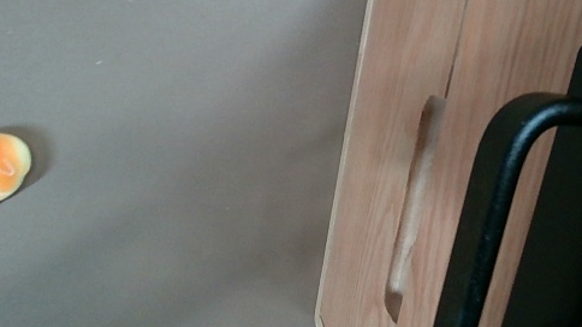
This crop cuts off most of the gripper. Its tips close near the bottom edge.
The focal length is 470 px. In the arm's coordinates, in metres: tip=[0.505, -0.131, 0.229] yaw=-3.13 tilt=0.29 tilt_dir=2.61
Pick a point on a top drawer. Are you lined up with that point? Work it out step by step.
Top drawer: pixel (535, 17)
Going straight down, the gripper lands at: (269, 149)
Gap right in the picture: about 0.080 m
Gap up in the picture: about 0.099 m
Picture right, in the arm's axes = (cos(yaw), sin(yaw)) = (cos(-3.13), sin(-3.13)) = (-1.000, -0.012)
Picture up, in the arm's axes = (-sin(yaw), cos(yaw)) = (0.012, -1.000)
Move = gap right * picture right + gap up * picture up = 0.080 * (-1.000, -0.012) + 0.099 * (0.012, -1.000) = (-0.079, -0.100) m
Target = tip + move = (0.505, -0.131) + (-0.079, -0.100) = (0.426, -0.231) m
Distance to move = sqrt((-0.079)^2 + (-0.100)^2) = 0.127 m
Lined up (within 0.02 m)? 0.127 >= 0.02, so no
